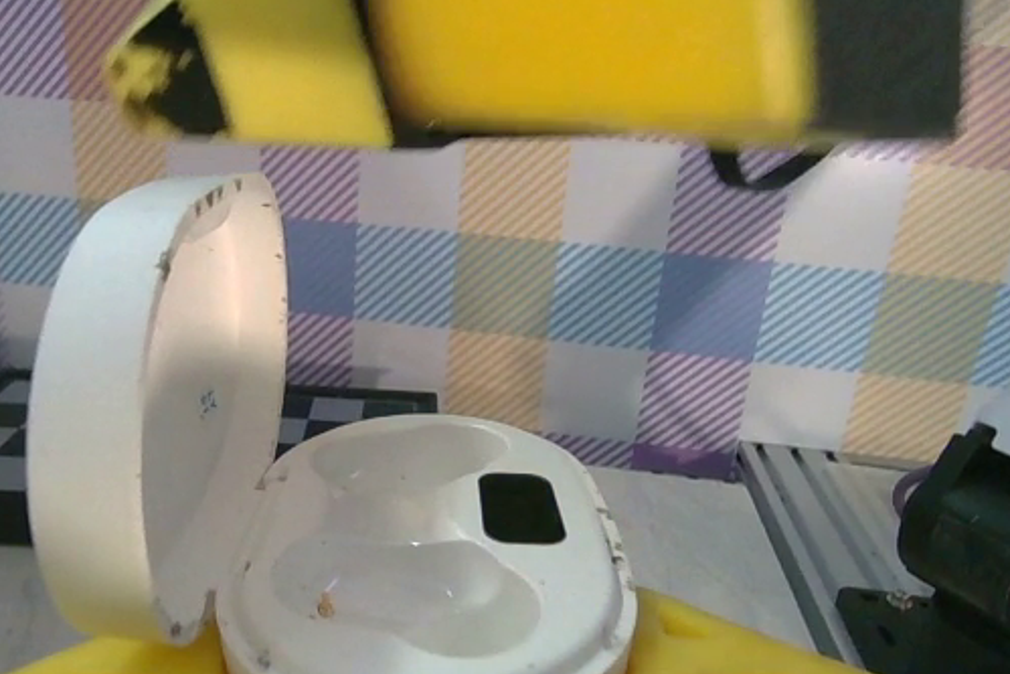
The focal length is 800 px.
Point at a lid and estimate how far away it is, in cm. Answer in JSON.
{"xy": [211, 375], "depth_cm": 9.0}
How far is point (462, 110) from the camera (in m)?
0.076
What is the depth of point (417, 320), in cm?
71.6
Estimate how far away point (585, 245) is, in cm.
67.2
